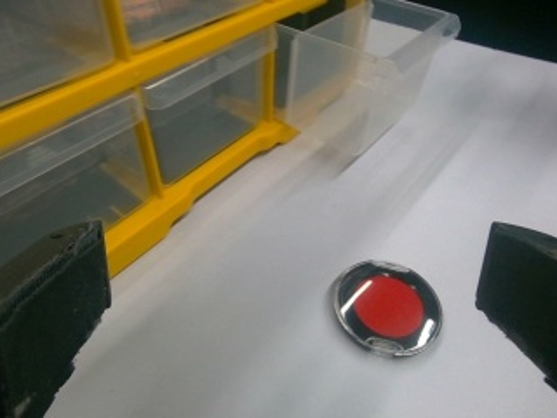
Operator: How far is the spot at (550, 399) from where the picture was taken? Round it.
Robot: 0.20 m.
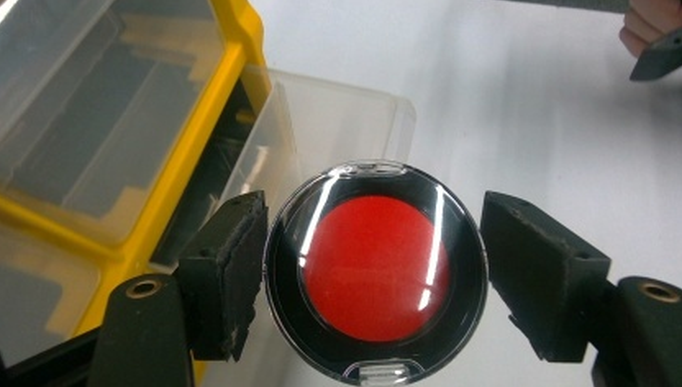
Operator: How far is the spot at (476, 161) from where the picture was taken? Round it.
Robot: 0.29 m.
